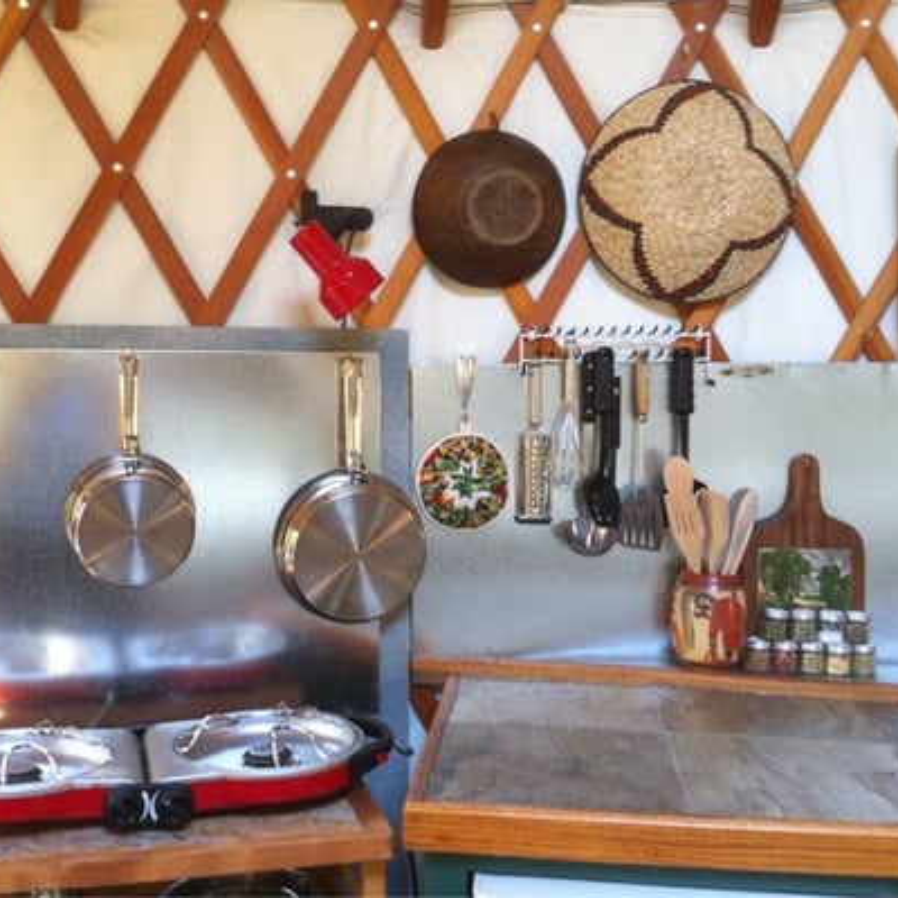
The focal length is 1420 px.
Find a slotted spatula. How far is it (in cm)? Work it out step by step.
Location: (640, 492)
Edge pixels: (638, 355), (643, 548)
Size in pixels = √((643 - 638)² + (548 - 355)²) = 193 px
Actual size ≈ 30.2 cm
Depth = focal length · actual size / size in pixels = 1420 · 30.2 / 193 = 222.2 cm
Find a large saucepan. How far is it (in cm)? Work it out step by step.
Location: (349, 528)
Edge pixels: (349, 358), (349, 622)
Size in pixels = 622 - 358 = 264 px
Actual size ≈ 39.7 cm
Depth = focal length · actual size / size in pixels = 1420 · 39.7 / 264 = 213.5 cm
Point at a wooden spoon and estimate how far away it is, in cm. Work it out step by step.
Location: (683, 512)
Edge pixels: (674, 456), (694, 571)
Size in pixels = √((694 - 674)² + (571 - 456)²) = 117 px
Actual size ≈ 17.6 cm
Depth = focal length · actual size / size in pixels = 1420 · 17.6 / 117 = 213.6 cm
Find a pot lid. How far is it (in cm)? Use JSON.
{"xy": [21, 759], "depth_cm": 190.7}
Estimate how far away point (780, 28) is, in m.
2.231
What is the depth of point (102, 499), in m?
2.062
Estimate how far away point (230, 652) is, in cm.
219.1
